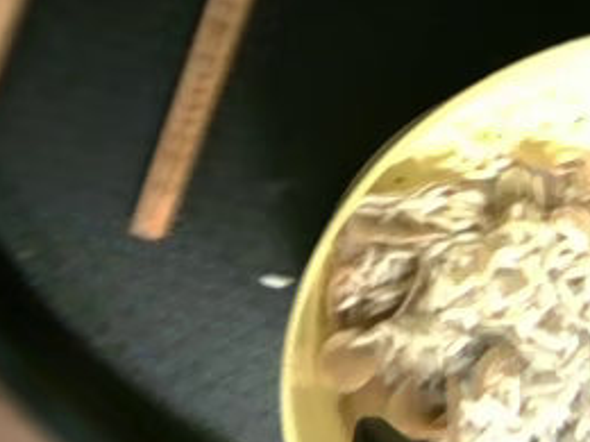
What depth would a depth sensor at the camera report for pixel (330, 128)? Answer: 16.8 cm
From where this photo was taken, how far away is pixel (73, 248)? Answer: 16.8 cm
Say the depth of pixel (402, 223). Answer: 15.9 cm
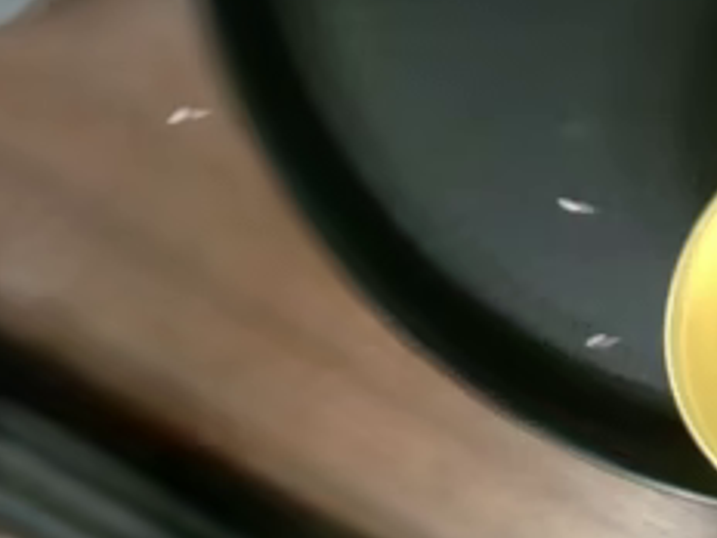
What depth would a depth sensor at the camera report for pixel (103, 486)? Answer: 36.2 cm
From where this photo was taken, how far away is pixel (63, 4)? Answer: 30.7 cm
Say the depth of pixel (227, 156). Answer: 31.1 cm
